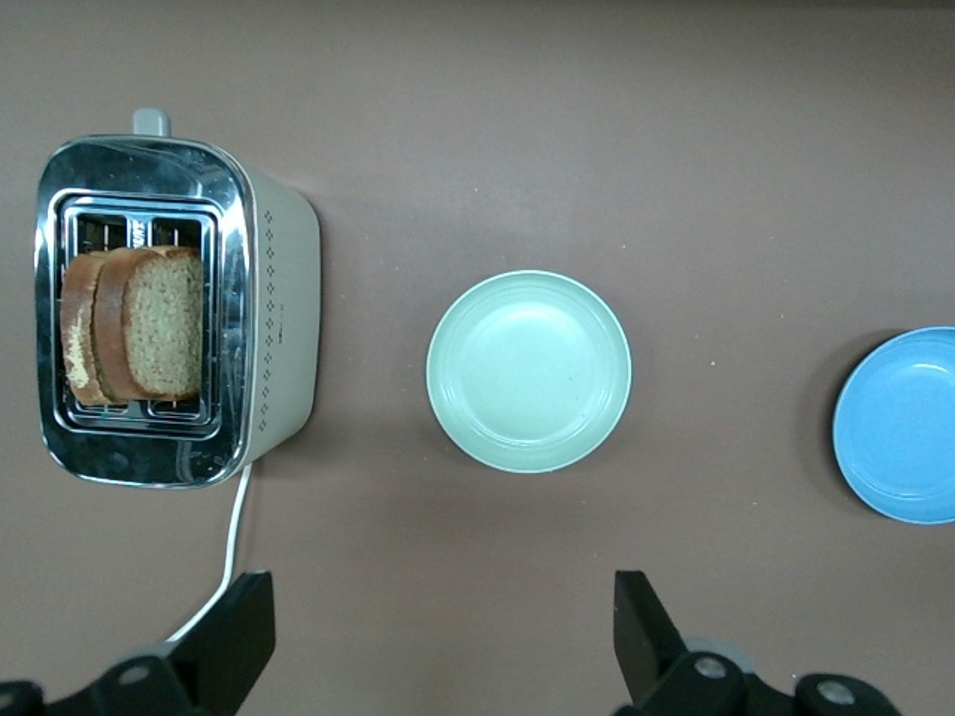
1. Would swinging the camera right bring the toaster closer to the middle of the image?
no
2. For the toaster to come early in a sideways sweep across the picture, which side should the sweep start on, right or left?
left
